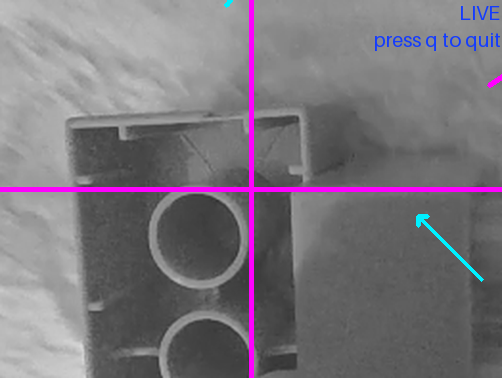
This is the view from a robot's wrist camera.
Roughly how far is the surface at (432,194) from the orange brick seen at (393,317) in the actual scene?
0.013 m
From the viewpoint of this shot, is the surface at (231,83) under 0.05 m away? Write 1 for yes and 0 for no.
0
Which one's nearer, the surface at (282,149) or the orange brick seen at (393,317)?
the orange brick seen at (393,317)
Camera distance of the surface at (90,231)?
0.108 m
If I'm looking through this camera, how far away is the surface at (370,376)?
0.078 m
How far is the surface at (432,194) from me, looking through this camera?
0.074 m
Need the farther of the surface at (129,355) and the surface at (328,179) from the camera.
the surface at (129,355)
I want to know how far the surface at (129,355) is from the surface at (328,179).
0.042 m
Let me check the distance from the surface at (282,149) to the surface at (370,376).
0.043 m
